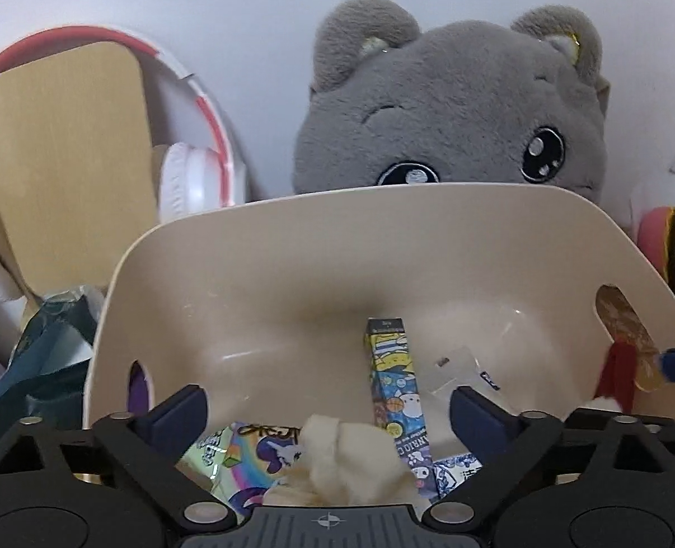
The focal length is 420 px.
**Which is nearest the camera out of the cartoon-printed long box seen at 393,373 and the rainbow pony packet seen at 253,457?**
rainbow pony packet

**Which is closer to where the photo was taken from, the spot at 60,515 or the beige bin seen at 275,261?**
spot at 60,515

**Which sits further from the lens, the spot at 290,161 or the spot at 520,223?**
spot at 290,161

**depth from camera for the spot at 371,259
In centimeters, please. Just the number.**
27.2

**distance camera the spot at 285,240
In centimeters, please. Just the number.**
24.7

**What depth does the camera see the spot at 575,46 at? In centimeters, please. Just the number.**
24.6

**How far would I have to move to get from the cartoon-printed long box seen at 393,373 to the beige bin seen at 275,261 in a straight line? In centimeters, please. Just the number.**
10.6

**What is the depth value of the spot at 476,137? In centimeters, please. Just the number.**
25.2

